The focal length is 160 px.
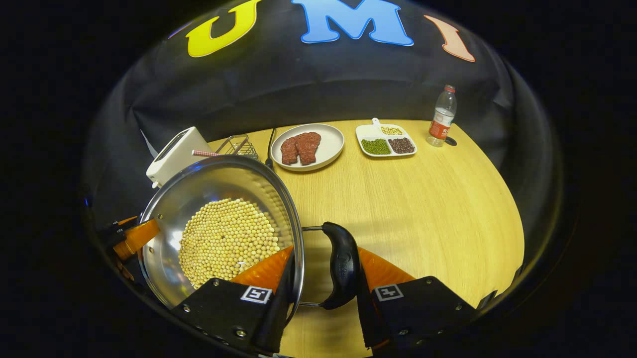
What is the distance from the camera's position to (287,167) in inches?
15.10

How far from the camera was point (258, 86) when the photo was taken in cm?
40.6

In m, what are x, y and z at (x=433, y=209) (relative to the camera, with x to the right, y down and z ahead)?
(0.238, 0.063, 0.268)

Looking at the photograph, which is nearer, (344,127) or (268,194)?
(268,194)

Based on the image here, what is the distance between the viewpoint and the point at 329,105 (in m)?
0.487

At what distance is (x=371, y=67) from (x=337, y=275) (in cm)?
55.6

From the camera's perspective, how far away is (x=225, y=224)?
0.193m

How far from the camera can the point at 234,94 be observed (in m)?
0.412

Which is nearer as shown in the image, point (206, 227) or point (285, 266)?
point (285, 266)

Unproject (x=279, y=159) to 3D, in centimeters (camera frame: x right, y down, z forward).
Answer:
(-11.0, -7.3, 42.2)

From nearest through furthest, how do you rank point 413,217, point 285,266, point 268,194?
point 285,266, point 268,194, point 413,217

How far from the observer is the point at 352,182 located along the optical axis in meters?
0.355

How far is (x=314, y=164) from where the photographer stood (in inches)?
14.42

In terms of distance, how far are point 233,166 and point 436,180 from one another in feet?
1.368

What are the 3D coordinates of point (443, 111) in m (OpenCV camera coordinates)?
(0.337, -0.222, 0.292)

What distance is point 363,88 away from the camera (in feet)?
1.372

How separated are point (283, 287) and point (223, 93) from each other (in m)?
0.620

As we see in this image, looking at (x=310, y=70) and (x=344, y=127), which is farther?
(x=344, y=127)

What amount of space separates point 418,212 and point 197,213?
409mm

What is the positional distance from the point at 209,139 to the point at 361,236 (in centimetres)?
71.7

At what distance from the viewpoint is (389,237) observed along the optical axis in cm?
25.5

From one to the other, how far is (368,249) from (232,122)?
2.107 ft

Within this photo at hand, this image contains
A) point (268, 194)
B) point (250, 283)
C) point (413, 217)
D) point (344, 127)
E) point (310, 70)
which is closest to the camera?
point (250, 283)
